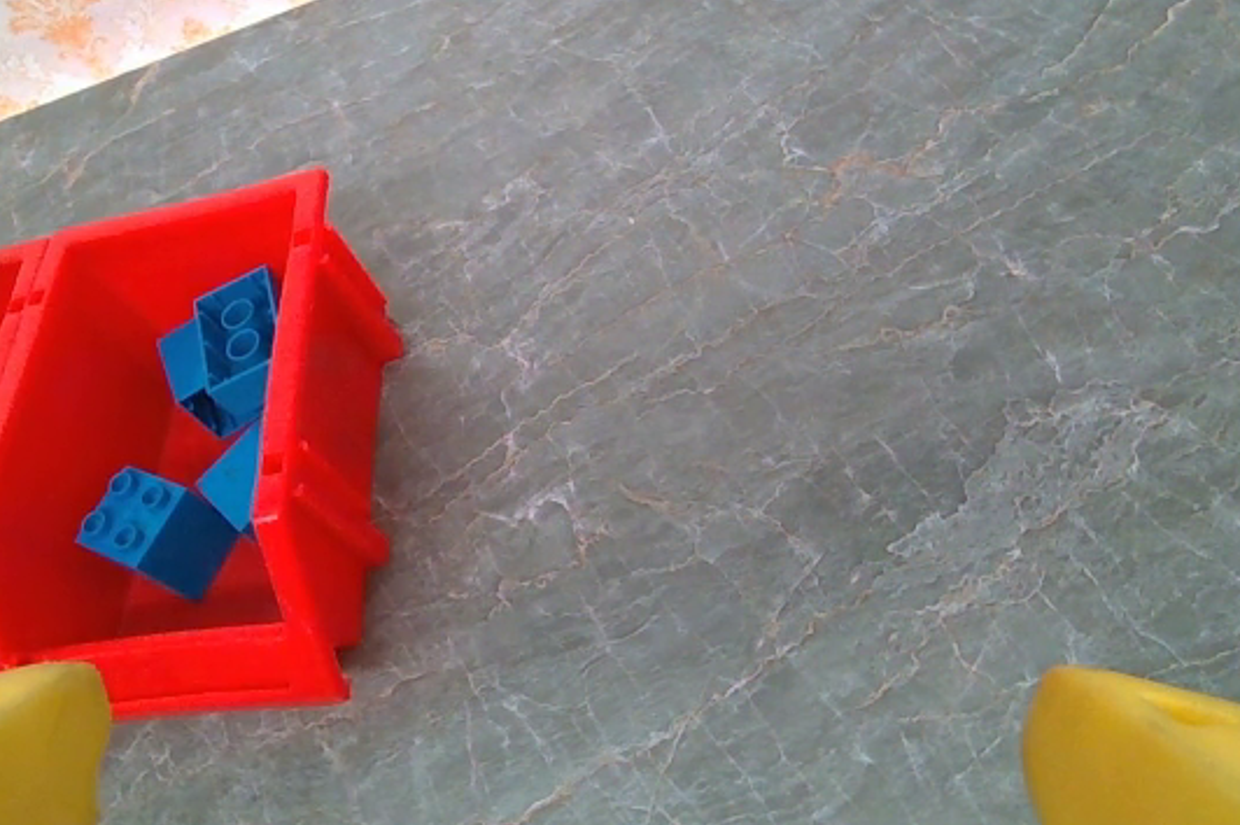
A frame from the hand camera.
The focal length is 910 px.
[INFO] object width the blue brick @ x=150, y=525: 32 mm
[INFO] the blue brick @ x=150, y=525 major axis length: 47 mm
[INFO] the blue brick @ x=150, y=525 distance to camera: 315 mm
